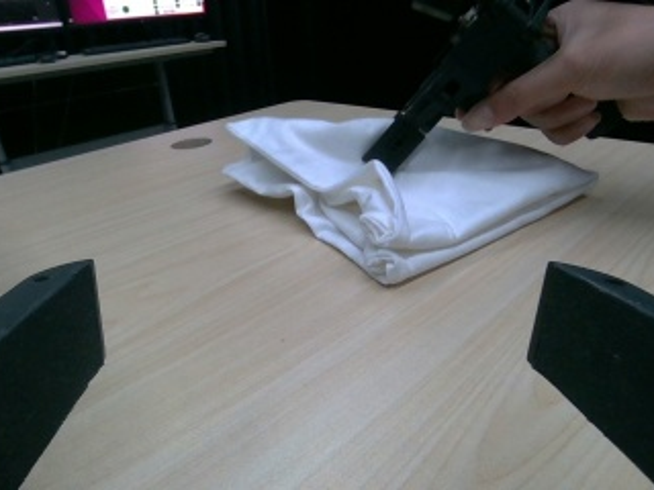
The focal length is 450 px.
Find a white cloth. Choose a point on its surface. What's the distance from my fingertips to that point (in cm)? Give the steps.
Where the fingertips would meet: at (313, 274), depth ≈ 11.4 cm
White cloth: at (475, 184), depth ≈ 28.8 cm
Forward = object depth - fingertip depth = 28.8 - 11.4 = 17.4 cm
Right of the fingertips ≈ 12.0 cm
Down from the fingertips ≈ -4.7 cm
Total distance = √(forward² + right² + down²) = √(17.4² + 12.0² + (-4.7)²) = 21.7 cm
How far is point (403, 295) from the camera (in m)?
0.23
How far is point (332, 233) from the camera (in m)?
0.29
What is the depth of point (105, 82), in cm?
193.5
